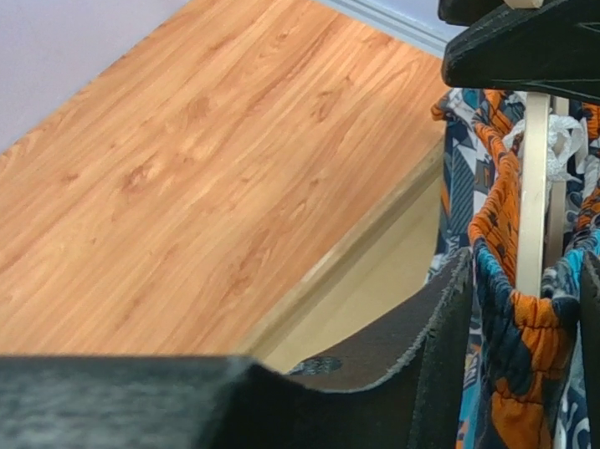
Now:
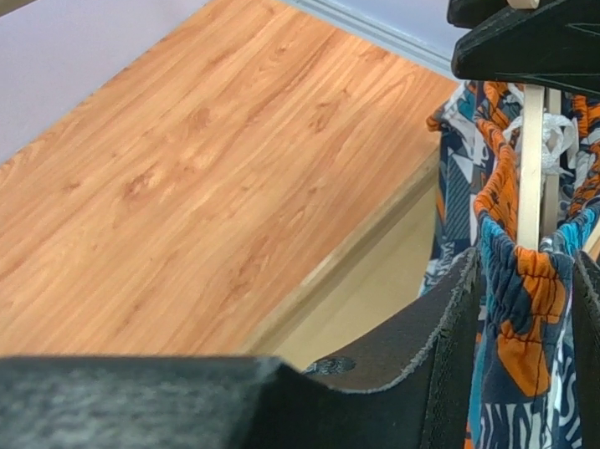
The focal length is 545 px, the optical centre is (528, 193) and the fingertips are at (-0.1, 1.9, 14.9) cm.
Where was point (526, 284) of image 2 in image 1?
[525, 337]
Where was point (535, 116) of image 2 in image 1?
[538, 127]
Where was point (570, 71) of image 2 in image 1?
[579, 77]
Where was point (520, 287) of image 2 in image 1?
[518, 340]
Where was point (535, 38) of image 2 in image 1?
[539, 39]
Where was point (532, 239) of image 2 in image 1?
[534, 274]
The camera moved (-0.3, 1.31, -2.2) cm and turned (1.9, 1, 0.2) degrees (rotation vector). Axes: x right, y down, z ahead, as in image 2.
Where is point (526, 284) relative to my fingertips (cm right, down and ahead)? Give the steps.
Match in image 1: (525, 337)
Lens distortion: small
With the camera's turn undone = (525, 337) rotated by (-1.9, -1, -0.2) degrees = (516, 357)
Disparity in y = 357 - 284 = 73 px
Pixels from centre = 357 - 193 = 164 px
Depth = (focal length * move down - pixels from centre * move ahead) / disparity = (545 * 1.31 - 164 * (-2.2)) / 73 = (713.95 - (-360.8)) / 73 = 1074.75 / 73 = 14.7 cm
Right of the camera = (x - centre x) * depth / focal length = (526 - 528) * 14.7 / 545 = -0.1 cm
Down from the camera = (y - centre y) * depth / focal length = (284 - 193) * 14.7 / 545 = 2.5 cm
From the fingertips = (right, down, depth) - fingertips = (-0.1, 2.5, 14.7) - (-0.1, 1.9, 14.9) = (0.0, 0.6, -0.2) cm
Would closing now pinch that exact spot? yes
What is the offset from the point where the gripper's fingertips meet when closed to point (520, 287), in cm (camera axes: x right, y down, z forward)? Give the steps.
Match in image 1: (518, 340)
Lens distortion: small
With the camera's turn undone = (518, 340) rotated by (-1.9, -1, -0.2) degrees = (509, 360)
Disparity in y = 360 - 287 = 73 px
Pixels from centre = 360 - 193 = 167 px
Depth = (focal length * move down - pixels from centre * move ahead) / disparity = (545 * 1.31 - 167 * (-2.2)) / 73 = (713.95 - (-367.4)) / 73 = 1081.35 / 73 = 14.8 cm
Right of the camera = (x - centre x) * depth / focal length = (520 - 528) * 14.8 / 545 = -0.2 cm
Down from the camera = (y - centre y) * depth / focal length = (287 - 193) * 14.8 / 545 = 2.6 cm
From the fingertips = (right, down, depth) - fingertips = (-0.2, 2.6, 14.8) - (-0.1, 1.9, 14.9) = (-0.1, 0.7, -0.1) cm
Would closing now pinch that exact spot? yes
